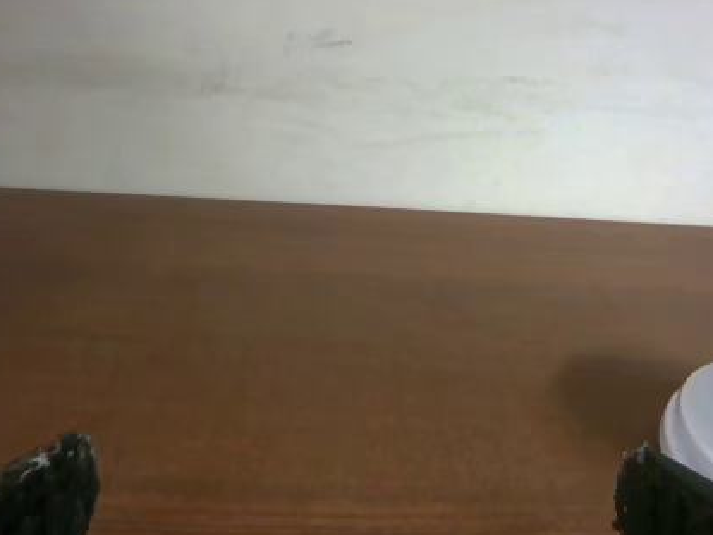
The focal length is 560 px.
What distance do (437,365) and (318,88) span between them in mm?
323

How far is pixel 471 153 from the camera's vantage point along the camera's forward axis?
0.60 metres

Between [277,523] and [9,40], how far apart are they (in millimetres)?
548

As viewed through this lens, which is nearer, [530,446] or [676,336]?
[530,446]

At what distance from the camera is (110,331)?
1.334ft

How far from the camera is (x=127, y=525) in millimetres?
271

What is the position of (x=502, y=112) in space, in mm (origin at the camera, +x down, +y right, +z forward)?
(-159, 151, 573)

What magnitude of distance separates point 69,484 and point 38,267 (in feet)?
1.49

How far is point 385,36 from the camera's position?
0.54 metres

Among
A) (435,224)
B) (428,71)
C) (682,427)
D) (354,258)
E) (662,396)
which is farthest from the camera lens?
(435,224)

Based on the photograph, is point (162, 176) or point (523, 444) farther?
point (162, 176)

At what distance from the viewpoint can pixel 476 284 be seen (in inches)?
19.23

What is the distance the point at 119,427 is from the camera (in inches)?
12.86

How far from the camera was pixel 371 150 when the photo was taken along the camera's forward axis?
1.965 ft

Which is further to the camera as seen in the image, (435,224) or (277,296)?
(435,224)

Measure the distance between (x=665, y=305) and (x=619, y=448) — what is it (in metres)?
0.20

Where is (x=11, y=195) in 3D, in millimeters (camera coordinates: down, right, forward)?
(-79, -377, 614)

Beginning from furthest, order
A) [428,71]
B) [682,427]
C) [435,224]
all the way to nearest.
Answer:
[435,224] → [428,71] → [682,427]

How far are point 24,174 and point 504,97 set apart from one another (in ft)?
1.74

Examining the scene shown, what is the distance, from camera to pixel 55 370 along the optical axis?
36.7 centimetres

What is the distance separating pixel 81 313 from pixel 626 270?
18.74 inches

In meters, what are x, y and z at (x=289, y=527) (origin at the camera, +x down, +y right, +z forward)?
(0.128, -0.033, 0.274)

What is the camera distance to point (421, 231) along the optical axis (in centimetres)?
57.7
